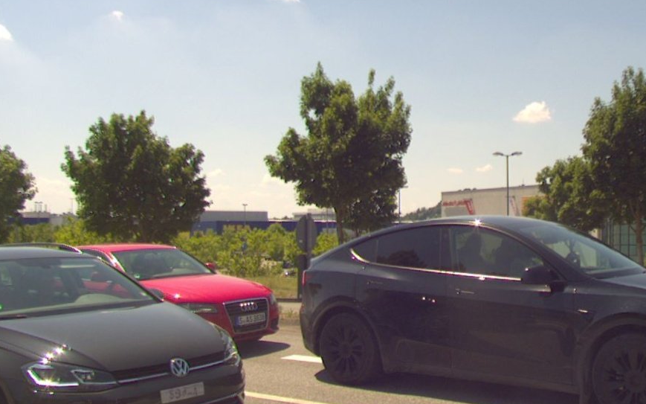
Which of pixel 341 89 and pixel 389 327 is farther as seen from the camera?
pixel 341 89

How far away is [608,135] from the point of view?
2828 centimetres

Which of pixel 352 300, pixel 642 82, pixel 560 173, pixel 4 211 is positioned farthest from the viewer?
pixel 4 211

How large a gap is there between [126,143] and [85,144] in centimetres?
209

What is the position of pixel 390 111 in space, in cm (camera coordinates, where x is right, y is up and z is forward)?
(276, 348, 2969)

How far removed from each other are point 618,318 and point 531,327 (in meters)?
0.70

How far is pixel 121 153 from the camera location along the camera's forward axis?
39324 mm

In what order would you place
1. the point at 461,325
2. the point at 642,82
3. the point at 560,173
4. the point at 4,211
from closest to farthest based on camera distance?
the point at 461,325
the point at 642,82
the point at 560,173
the point at 4,211

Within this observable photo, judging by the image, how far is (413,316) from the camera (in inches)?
261

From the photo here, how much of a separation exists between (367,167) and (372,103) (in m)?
2.67

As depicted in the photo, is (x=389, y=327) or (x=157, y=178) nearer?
(x=389, y=327)

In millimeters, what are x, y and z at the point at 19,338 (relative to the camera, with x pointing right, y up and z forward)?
(-1901, -846, 4893)

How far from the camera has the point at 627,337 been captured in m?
5.38

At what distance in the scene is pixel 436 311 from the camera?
6.41 meters

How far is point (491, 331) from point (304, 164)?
75.8 feet

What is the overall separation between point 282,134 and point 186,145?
12954mm

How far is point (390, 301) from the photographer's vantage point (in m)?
6.90

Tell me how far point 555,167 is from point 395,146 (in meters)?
12.1

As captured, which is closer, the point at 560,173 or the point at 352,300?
the point at 352,300

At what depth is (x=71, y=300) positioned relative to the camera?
673cm

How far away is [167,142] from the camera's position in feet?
128

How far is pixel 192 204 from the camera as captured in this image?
1555 inches

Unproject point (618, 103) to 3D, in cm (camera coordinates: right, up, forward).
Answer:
(1148, 374, 2800)
